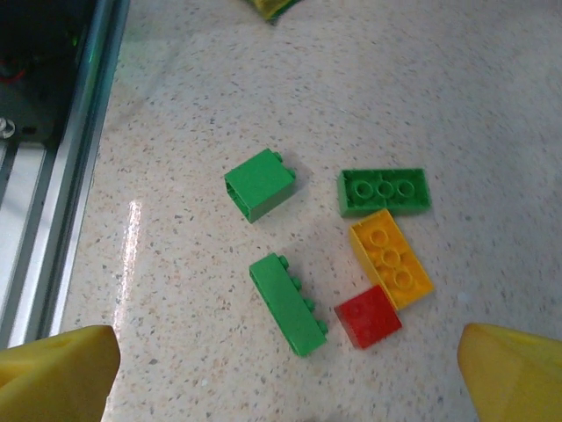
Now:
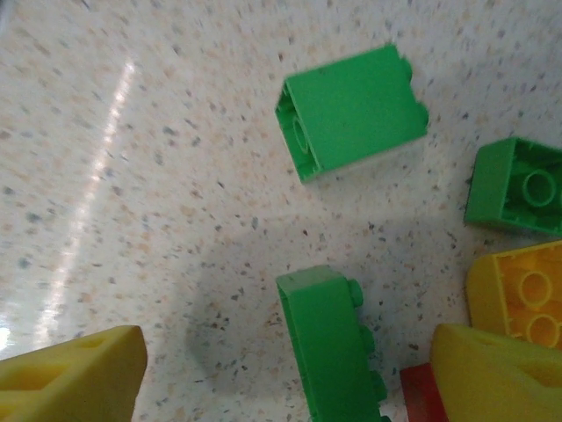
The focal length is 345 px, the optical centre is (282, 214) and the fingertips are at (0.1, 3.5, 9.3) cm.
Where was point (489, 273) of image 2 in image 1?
[352, 236]
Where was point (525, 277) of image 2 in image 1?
[371, 233]
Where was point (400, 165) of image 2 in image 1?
[299, 200]
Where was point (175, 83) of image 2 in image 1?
[175, 193]
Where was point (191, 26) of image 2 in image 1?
[177, 166]
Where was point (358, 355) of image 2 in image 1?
[294, 292]
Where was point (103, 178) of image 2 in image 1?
[149, 247]
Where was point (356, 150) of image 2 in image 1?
[263, 196]
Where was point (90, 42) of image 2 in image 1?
[131, 187]
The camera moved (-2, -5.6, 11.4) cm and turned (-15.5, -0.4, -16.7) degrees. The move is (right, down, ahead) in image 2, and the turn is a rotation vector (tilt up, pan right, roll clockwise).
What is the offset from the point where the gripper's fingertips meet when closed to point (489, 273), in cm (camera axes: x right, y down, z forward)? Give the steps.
Match in image 1: (352, 236)
Lens distortion: small
Corrected for the turn = (352, 236) rotated by (15.5, 0.4, 16.7) degrees = (360, 163)
Shift in x = 360 − 489 = -129 px
Pixels from centre = 360 − 282 = 78 px
Depth = (focal length × move right − pixels from centre × move ahead) ÷ shift = (345 × (-2) − 78 × 11.4) ÷ (-129) = (-690 − 889.2) ÷ (-129) = -1579.2 ÷ (-129) = 12.2 cm
Right of the camera = (x − centre x) × depth ÷ focal length = (489 − 282) × 12.2 ÷ 345 = 7.3 cm
Down from the camera = (y − centre y) × depth ÷ focal length = (273 − 214) × 12.2 ÷ 345 = 2.1 cm
From the fingertips = (right, down, depth) − fingertips = (7.3, 2.1, 12.2) − (0.1, 3.5, 9.3) = (7.2, -1.4, 2.9) cm
Would closing now pinch that exact spot? no
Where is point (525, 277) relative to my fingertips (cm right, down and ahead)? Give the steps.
Match in image 1: (371, 233)
Lens distortion: small
Corrected for the turn = (371, 233) rotated by (15.5, 0.4, 16.7) degrees = (379, 166)
Shift in x = 379 − 525 = -146 px
Pixels from centre = 379 − 282 = 97 px
Depth = (focal length × move right − pixels from centre × move ahead) ÷ shift = (345 × (-2) − 97 × 11.4) ÷ (-146) = (-690 − 1105.8) ÷ (-146) = -1795.8 ÷ (-146) = 12.3 cm
Right of the camera = (x − centre x) × depth ÷ focal length = (525 − 282) × 12.3 ÷ 345 = 8.7 cm
Down from the camera = (y − centre y) × depth ÷ focal length = (277 − 214) × 12.3 ÷ 345 = 2.2 cm
From the fingertips = (right, down, depth) − fingertips = (8.7, 2.2, 12.3) − (0.1, 3.5, 9.3) = (8.6, -1.3, 3.0) cm
Would closing now pinch that exact spot? no
